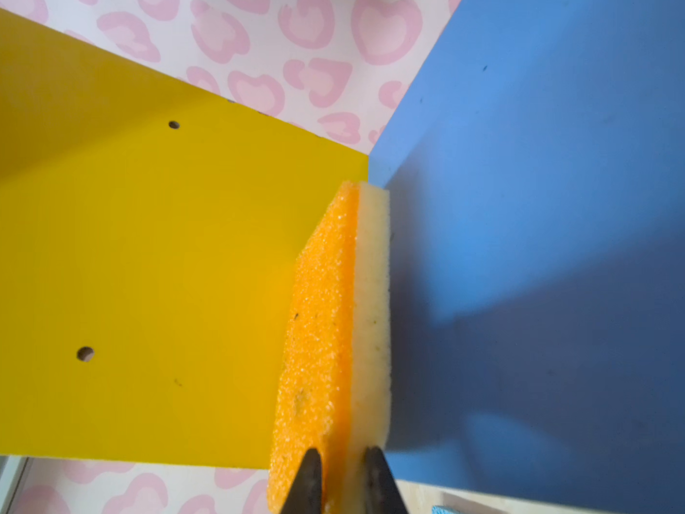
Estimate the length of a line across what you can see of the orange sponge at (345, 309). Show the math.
True size ≈ 9.9 cm
Endpoints: (323, 490), (362, 183)
Size in pixels = √((362 − 323)² + (490 − 183)²) = 309 px
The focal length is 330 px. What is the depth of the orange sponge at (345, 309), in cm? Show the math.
Distance = focal length × true size ÷ size in pixels = 330 × 9.9 ÷ 309 = 10.6 cm
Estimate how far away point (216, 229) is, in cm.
17.8
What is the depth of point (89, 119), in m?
0.172
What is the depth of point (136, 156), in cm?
17.5
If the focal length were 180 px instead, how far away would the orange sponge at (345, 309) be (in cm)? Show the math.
Distance = focal length × true size ÷ size in pixels = 180 × 9.9 ÷ 309 = 5.8 cm
